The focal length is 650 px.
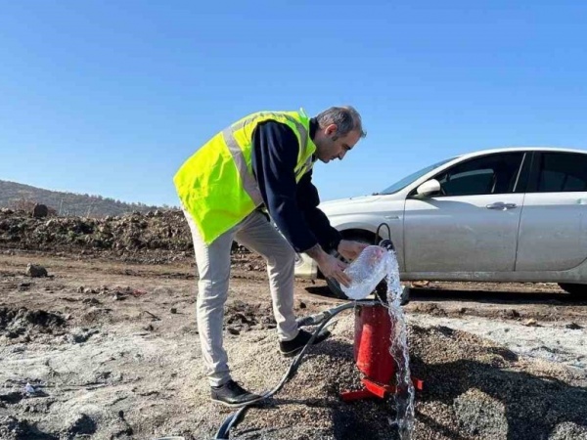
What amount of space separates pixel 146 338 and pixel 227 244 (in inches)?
81.0

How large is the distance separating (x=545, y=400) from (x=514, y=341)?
1644 millimetres

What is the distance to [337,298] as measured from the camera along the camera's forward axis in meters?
7.35

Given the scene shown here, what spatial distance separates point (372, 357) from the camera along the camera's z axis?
11.6 feet

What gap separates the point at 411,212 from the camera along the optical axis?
715 cm

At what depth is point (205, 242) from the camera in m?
3.54

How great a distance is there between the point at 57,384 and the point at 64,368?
0.34 meters

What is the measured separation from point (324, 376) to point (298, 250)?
908 millimetres

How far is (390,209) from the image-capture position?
7.17 metres

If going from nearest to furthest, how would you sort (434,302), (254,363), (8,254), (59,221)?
(254,363)
(434,302)
(8,254)
(59,221)

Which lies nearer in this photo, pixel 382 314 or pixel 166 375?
pixel 382 314

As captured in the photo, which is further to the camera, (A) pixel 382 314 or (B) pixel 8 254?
(B) pixel 8 254

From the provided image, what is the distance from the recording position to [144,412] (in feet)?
11.8

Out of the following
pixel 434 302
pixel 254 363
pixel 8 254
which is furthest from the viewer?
pixel 8 254

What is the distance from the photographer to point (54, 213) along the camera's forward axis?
15.5 meters

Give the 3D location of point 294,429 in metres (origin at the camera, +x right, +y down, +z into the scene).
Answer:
(0.01, 1.05, 3.27)

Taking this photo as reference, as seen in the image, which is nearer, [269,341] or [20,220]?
[269,341]

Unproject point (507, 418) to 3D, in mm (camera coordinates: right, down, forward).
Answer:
(1164, 1078, 3516)

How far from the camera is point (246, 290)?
7.78 m

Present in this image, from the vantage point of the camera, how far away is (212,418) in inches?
135

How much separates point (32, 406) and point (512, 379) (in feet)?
8.96

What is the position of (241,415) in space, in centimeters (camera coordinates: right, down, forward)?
(-27, 100, 336)

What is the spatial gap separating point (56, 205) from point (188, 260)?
19.4m
